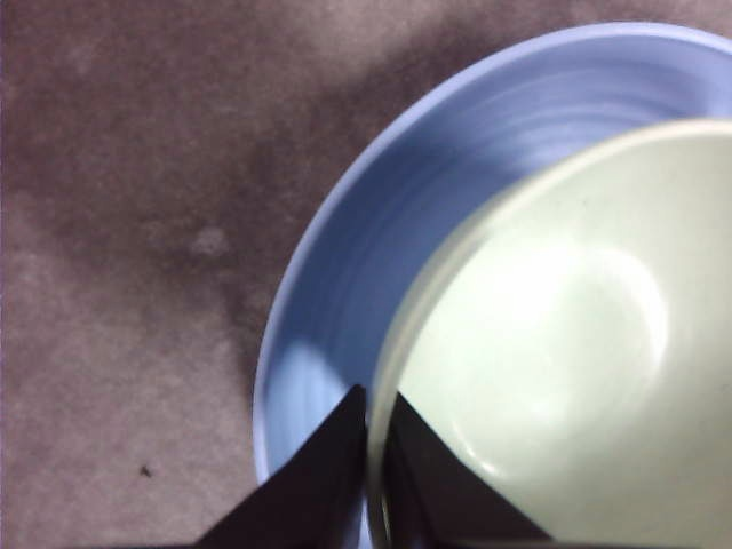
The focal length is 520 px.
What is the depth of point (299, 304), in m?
0.145
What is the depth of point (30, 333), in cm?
13.8
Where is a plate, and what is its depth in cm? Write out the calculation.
Position in the image: (343, 275)
Opposite edges: (260, 354), (680, 27)
Size in the image = √((680 - 260)² + (354 - 27)²) = 532 px
Real size ≈ 16.1 cm
Depth = focal length × real size / size in the image = 520 × 16.1 / 532 = 15.7 cm
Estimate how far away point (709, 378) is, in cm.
16.0
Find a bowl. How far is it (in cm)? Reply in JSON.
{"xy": [561, 342], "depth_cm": 16.3}
